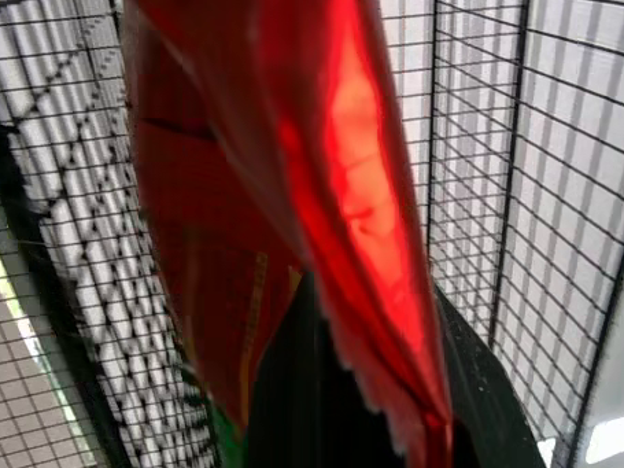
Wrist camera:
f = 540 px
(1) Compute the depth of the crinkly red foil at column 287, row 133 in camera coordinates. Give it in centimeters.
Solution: 6.4 centimeters
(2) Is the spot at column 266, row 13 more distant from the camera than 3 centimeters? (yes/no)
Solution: yes
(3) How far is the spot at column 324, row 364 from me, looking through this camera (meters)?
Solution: 0.071 meters
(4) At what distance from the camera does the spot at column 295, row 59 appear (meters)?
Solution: 0.061 meters
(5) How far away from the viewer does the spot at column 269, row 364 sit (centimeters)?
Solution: 7.5 centimeters
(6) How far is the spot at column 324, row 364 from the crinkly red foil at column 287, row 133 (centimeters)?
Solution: 3.0 centimeters
